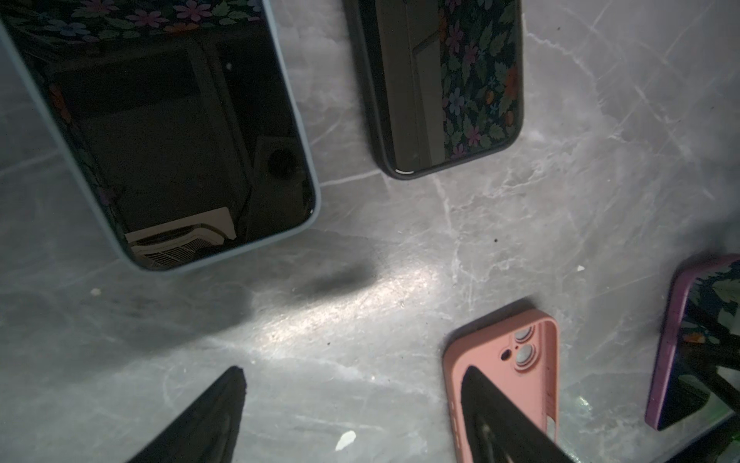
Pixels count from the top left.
gripper approach distance the blue-rimmed phone at [160, 140]: 3.2 centimetres.
the dark phone at [440, 88] left or right of hand: Right.
range to the pink case at [520, 352] from gripper tips: 13.3 centimetres.
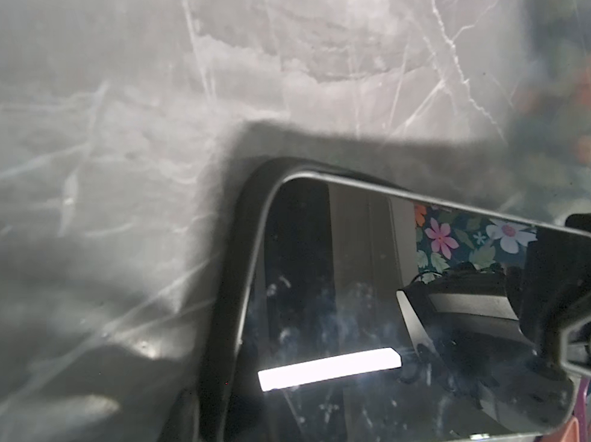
gripper approach distance the phone case at [229, 280]: 1.9 centimetres.
